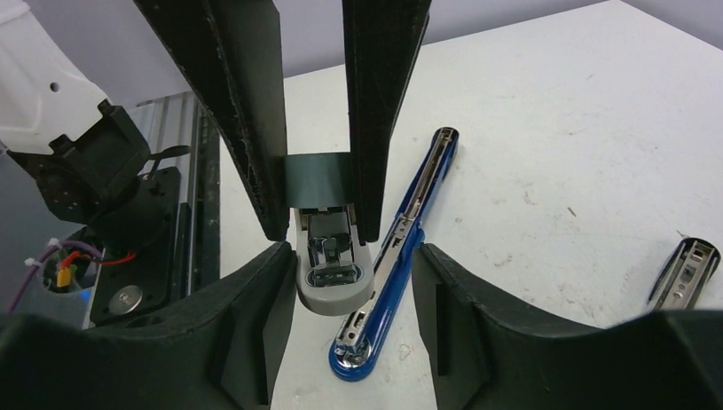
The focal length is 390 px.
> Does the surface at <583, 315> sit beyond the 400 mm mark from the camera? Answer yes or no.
no
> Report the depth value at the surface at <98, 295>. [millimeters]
361
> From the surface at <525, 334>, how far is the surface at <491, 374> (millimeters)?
10
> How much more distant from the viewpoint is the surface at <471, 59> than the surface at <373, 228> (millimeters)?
477
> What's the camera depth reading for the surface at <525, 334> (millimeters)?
61
